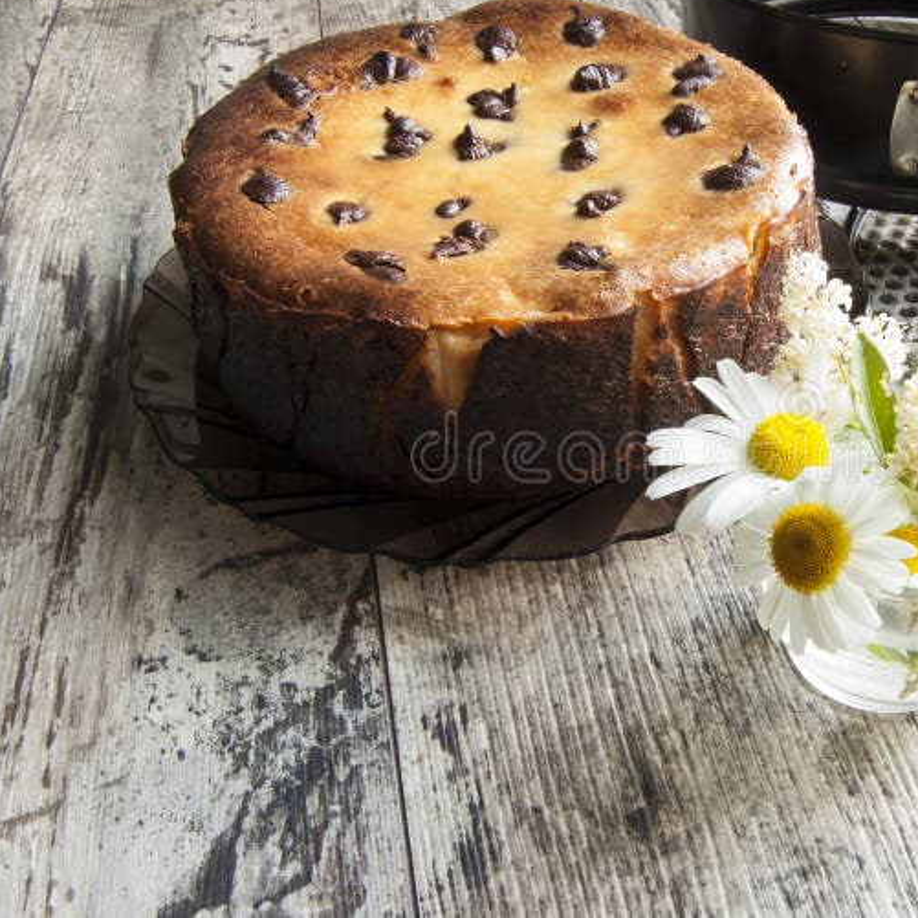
Input: From the camera's point of view, is the point at <61, 121> or the point at <818, 781> farther away?
Output: The point at <61, 121>
Input: How far from the camera would you say the baked cake at <490, 240> is? Measure in inches.
Output: 28.7 inches
Input: Checking: how far is the point at <327, 153> from my camera right now? Measure in inches.
Output: 30.6 inches
Input: what is distance between the point at <327, 153> and the baked cake at <490, 240>
Measure in inches.
Output: 3.7 inches
Input: Give me the depth of the point at <217, 418>. Measure in inches.
Output: 29.8 inches
Input: Let me check the distance from the point at <217, 418> to the point at <61, 121>. Measure in inches.
Output: 12.2 inches
